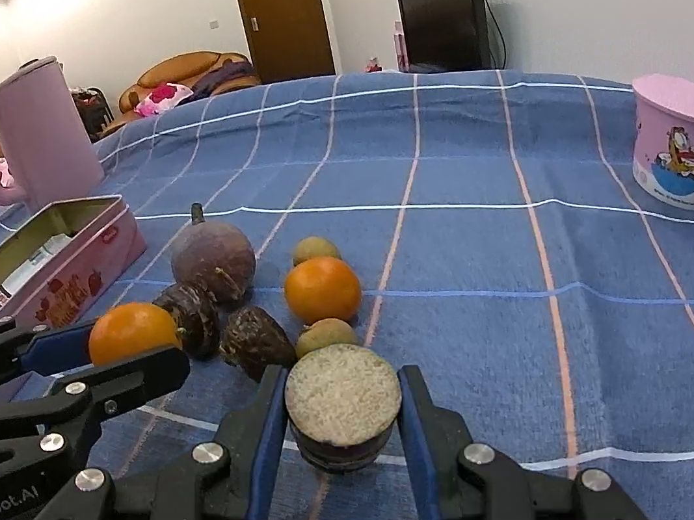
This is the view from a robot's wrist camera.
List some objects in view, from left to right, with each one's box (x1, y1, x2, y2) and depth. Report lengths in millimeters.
brown leather sofa: [103, 51, 261, 135], 3344 mm
dark brown dried mushroom: [153, 283, 219, 359], 184 mm
dark brown dried mushroom: [219, 306, 297, 382], 161 mm
small green-brown fruit: [292, 236, 341, 266], 219 mm
small green-brown fruit: [295, 318, 358, 358], 166 mm

